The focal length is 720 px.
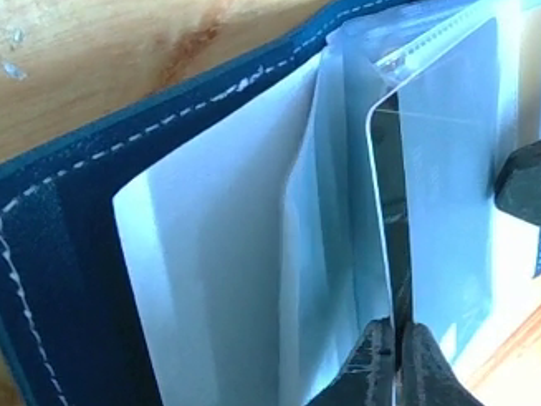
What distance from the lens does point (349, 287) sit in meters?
0.15

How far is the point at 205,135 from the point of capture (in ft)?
0.41

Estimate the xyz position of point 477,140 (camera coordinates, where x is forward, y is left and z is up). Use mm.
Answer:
(159, -47, 14)

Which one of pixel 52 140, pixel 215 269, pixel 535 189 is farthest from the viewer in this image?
pixel 535 189

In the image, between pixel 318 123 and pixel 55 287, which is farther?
pixel 318 123

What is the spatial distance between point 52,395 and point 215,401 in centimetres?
3.4

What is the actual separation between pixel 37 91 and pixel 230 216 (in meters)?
0.04

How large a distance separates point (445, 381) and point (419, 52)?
0.07 m

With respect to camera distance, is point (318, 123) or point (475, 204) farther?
point (475, 204)

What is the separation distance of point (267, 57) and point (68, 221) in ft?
0.14

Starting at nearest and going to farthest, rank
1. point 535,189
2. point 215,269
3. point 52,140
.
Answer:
1. point 52,140
2. point 215,269
3. point 535,189

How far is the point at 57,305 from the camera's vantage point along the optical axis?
0.386 feet

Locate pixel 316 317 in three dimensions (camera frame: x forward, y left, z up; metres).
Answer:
(0.151, -0.010, -0.024)

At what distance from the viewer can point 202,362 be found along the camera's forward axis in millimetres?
139

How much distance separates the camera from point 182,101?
4.80 inches

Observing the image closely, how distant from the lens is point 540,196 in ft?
0.52

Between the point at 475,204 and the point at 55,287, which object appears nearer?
the point at 55,287

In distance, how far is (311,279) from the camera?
0.15 m

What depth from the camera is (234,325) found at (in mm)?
141

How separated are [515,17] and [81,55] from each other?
0.10 metres

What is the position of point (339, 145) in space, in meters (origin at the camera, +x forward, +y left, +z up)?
(0.141, -0.014, 0.011)

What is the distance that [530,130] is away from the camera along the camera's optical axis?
18.1 centimetres
